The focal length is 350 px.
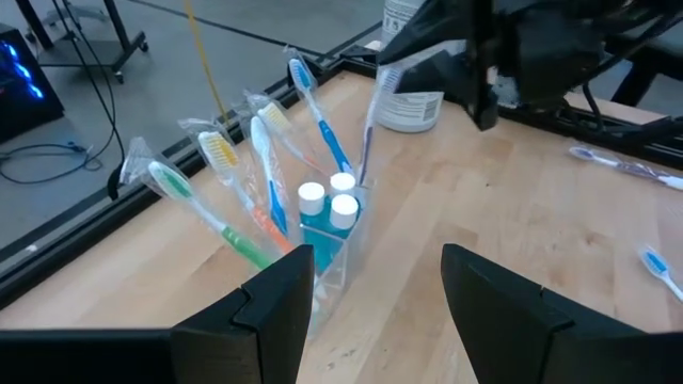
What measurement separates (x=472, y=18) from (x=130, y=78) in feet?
8.91

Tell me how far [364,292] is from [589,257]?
0.25 meters

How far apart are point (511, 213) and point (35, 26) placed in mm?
3118

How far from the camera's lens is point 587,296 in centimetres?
34.0

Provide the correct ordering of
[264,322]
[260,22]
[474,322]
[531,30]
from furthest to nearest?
1. [260,22]
2. [531,30]
3. [474,322]
4. [264,322]

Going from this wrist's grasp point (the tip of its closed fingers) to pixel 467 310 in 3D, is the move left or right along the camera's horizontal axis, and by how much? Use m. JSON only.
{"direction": "right", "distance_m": 0.021}

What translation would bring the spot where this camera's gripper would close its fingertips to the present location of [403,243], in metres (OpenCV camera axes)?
(0.055, 0.034, 0.270)

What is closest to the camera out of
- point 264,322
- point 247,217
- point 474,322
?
point 264,322

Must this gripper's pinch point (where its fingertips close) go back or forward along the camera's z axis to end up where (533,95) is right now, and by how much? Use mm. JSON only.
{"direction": "forward", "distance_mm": 145}

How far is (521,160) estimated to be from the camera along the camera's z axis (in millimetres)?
498

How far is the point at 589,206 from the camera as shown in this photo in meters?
0.43

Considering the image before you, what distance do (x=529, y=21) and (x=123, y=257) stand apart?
0.42 meters

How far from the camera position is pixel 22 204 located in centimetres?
149.8

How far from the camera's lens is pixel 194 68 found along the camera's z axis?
250.6cm

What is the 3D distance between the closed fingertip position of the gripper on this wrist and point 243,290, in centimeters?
4.8

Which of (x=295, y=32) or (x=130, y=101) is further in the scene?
(x=295, y=32)

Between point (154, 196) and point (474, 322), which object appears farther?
point (154, 196)

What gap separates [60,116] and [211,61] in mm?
1053

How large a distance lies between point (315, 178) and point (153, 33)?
3248 millimetres

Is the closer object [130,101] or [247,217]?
[247,217]

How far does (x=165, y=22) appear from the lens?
3.13 m

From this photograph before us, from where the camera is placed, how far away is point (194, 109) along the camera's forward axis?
2116 mm

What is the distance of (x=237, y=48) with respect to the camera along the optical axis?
279.5 cm

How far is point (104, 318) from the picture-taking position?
30.2 cm

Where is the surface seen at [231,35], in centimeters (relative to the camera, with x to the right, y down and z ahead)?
(-98.5, -138.9, 299.1)

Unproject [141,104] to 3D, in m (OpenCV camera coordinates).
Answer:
(-1.263, -0.569, 2.135)

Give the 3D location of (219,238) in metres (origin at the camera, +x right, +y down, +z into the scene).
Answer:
(-0.134, 0.046, 0.371)
